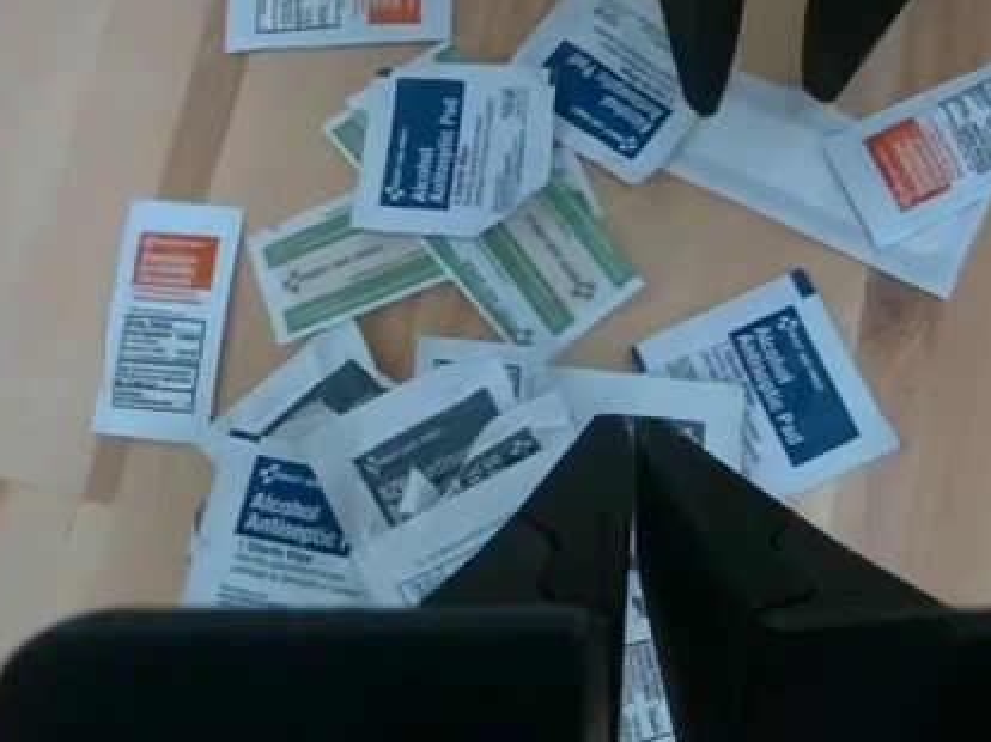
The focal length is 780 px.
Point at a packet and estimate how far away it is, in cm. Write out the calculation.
Pixel: (163, 336)
Edge pixels: (148, 439), (185, 204)
Size in pixels = √((185 - 148)² + (439 - 204)²) = 238 px
Real size ≈ 6.2 cm
Depth = focal length · real size / size in pixels = 780 · 6.2 / 238 = 20.3 cm
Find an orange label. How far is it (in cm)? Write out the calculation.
Pixel: (175, 254)
Edge pixels: (136, 258), (213, 264)
Size in pixels = √((213 - 136)² + (264 - 258)²) = 77 px
Real size ≈ 2.1 cm
Depth = focal length · real size / size in pixels = 780 · 2.1 / 77 = 21.3 cm
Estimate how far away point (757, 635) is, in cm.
5.9
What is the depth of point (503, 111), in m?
0.208
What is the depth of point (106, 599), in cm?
19.1
